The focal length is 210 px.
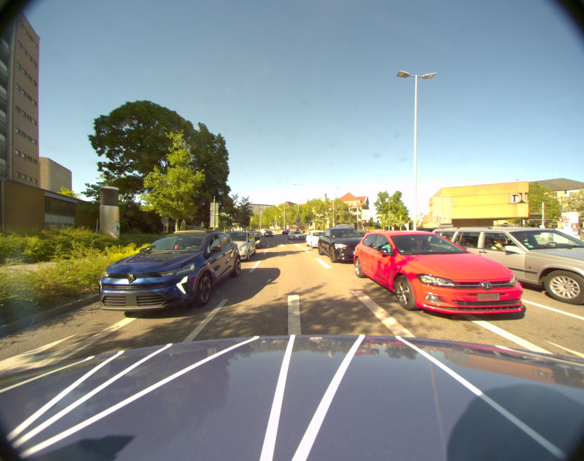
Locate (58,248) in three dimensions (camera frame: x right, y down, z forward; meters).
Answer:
(-11.47, 0.75, 10.02)

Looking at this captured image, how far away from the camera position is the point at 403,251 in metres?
5.99

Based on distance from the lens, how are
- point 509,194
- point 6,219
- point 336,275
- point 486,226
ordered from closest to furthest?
1. point 336,275
2. point 6,219
3. point 509,194
4. point 486,226

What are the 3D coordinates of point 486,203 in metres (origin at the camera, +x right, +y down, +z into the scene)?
(26.70, -3.98, 28.31)

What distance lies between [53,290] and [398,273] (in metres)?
7.16

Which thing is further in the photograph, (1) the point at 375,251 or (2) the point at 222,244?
(2) the point at 222,244

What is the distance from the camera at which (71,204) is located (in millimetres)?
22480

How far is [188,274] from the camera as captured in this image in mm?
3875

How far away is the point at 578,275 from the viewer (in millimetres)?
3671

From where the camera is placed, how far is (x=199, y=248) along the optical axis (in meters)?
5.45

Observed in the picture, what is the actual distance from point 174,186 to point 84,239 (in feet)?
21.1

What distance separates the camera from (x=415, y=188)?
1421 centimetres

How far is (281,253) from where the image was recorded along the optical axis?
15085mm

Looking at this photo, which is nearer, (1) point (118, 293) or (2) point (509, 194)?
(1) point (118, 293)

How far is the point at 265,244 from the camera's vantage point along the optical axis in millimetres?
24310

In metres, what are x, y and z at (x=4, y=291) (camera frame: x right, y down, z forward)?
(-5.27, 1.07, 3.75)

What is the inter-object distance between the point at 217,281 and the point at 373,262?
12.7 ft

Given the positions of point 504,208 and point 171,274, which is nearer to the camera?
point 171,274

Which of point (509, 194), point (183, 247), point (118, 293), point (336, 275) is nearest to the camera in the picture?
point (118, 293)

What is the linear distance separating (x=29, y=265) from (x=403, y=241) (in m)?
14.8

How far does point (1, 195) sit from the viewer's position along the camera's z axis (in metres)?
13.8

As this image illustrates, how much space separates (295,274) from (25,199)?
2265 centimetres

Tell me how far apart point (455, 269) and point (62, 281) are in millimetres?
8224
